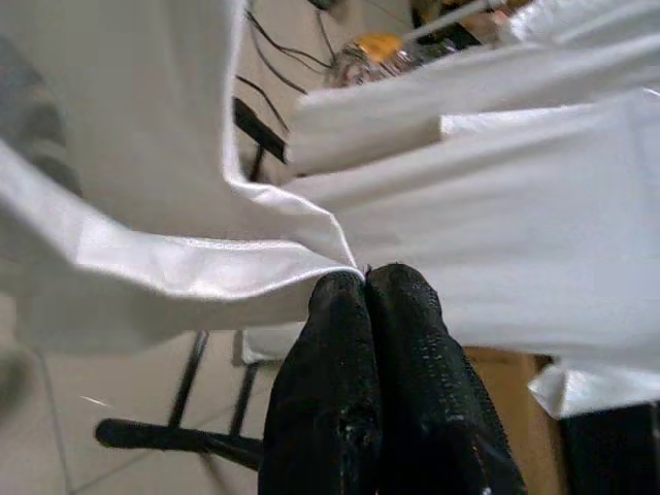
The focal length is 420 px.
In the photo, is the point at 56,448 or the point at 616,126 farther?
the point at 56,448

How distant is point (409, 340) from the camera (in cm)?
6.5

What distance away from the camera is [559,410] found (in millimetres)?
551

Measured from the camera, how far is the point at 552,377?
0.559 meters

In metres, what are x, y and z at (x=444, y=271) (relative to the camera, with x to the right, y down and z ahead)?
(0.170, 0.046, 0.609)

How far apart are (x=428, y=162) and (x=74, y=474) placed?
70.9 centimetres

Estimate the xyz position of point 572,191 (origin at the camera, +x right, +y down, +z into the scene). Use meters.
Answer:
(0.295, -0.060, 0.499)

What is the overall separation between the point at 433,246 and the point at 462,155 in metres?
0.141

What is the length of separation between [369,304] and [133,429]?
2.475 feet

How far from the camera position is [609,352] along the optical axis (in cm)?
52.1

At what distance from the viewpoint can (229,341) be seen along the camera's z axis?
87.7 cm

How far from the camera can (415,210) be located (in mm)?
623

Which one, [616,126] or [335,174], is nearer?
[616,126]

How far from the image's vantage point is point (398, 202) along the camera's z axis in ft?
2.085

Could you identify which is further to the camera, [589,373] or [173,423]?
[173,423]

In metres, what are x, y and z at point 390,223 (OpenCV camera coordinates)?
(0.095, -0.028, 0.653)

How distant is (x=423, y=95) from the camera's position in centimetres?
61.1

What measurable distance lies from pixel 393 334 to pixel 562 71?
0.582 m

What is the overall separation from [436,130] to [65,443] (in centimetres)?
73.4

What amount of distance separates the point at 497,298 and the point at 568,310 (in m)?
0.087

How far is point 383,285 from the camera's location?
0.082 metres
